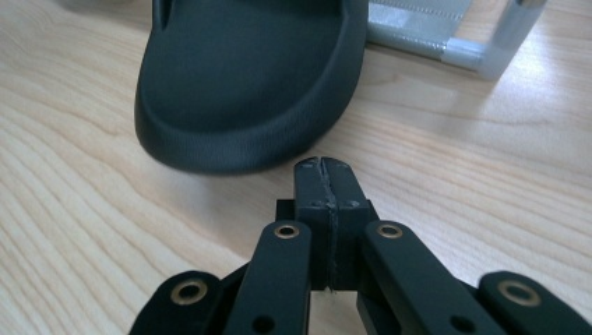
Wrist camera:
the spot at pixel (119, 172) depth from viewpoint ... 0.153 m.
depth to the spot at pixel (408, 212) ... 0.118 m.
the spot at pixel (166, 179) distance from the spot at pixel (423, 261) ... 0.122 m.
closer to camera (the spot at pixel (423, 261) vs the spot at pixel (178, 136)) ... The spot at pixel (423, 261).
